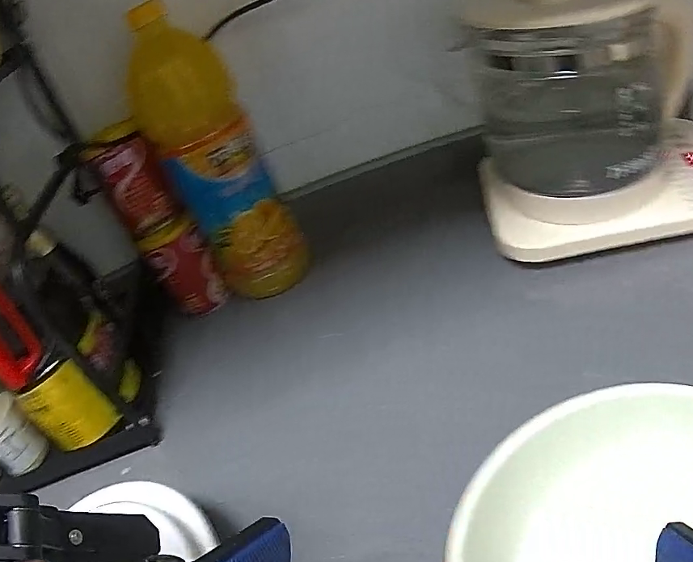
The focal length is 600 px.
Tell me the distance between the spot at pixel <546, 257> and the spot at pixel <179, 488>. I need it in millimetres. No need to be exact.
about 330 millimeters
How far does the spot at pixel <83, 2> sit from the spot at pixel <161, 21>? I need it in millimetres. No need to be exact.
about 105 millimeters
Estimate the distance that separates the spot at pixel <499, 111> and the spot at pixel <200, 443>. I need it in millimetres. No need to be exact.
about 337 millimeters
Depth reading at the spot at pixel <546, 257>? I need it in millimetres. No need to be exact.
about 444 millimeters
